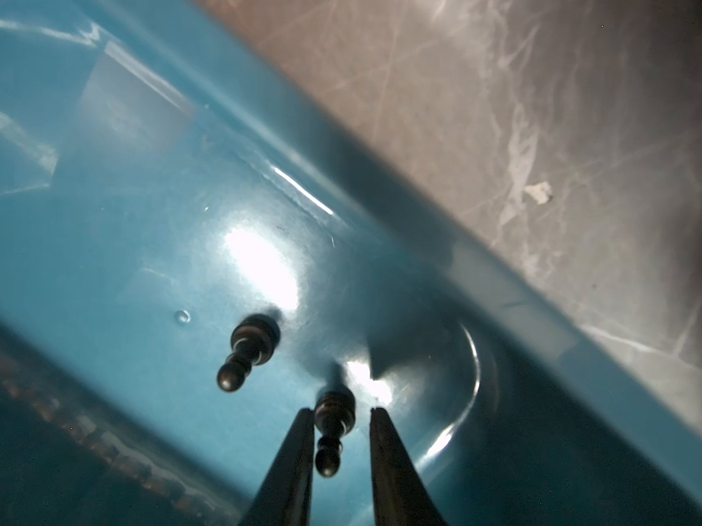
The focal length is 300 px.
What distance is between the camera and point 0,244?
0.343 ft

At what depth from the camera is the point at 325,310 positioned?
0.339 feet

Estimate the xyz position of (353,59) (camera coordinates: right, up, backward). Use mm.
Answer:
(1, 55, -84)

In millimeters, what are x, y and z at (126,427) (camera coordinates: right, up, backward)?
(-96, -66, -124)

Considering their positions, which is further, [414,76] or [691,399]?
[691,399]

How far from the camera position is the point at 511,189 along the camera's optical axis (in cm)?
9.1

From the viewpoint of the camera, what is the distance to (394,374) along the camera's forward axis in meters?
0.109

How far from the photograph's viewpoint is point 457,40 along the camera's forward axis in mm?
81

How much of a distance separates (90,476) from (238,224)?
115 millimetres

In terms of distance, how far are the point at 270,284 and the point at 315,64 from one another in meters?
0.066

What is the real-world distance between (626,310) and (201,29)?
6.11 inches

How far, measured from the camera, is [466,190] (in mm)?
92

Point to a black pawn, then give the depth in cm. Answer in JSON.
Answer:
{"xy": [331, 432], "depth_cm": 10.0}

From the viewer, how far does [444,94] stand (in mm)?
85

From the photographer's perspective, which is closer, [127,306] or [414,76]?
[414,76]

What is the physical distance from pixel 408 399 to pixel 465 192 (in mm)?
72

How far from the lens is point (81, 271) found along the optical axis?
0.105m
